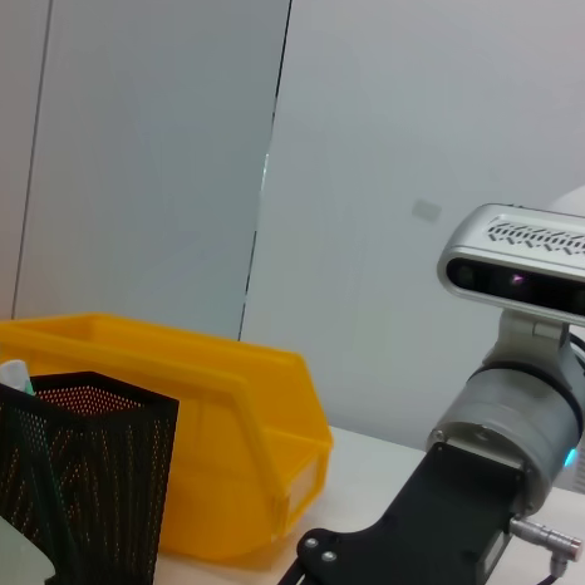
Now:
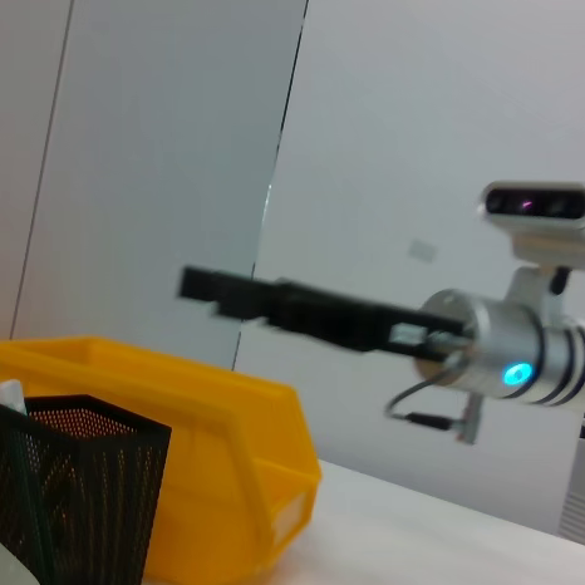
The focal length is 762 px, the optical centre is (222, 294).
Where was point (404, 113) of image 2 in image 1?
[402, 70]
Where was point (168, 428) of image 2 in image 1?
[176, 401]
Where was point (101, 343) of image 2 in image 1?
[104, 319]
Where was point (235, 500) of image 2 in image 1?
[247, 470]
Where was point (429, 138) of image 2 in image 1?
[428, 95]
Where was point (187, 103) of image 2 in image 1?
[179, 70]
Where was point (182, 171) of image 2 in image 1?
[177, 140]
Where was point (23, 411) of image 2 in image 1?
[27, 390]
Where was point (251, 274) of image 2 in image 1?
[251, 241]
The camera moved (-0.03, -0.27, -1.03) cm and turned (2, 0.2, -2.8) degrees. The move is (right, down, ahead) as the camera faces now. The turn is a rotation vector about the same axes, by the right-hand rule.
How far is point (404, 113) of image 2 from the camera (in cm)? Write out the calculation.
Match in image 1: (402, 70)
Lens distortion: small
Without the rotation = (402, 70) rotated by (-2, -0.2, 2.8) degrees = (407, 108)
Disparity in y = 108 − 113 = -5 px, too small to triangulate
Depth by eye ≈ 91.1 cm
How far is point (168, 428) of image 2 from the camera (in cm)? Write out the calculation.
Match in image 1: (176, 401)
Lens distortion: small
Without the rotation = (176, 401) rotated by (-2, -0.2, 2.8) degrees = (167, 426)
Disparity in y = 426 − 428 = -2 px, too small to triangulate
Depth by eye ≈ 42.4 cm
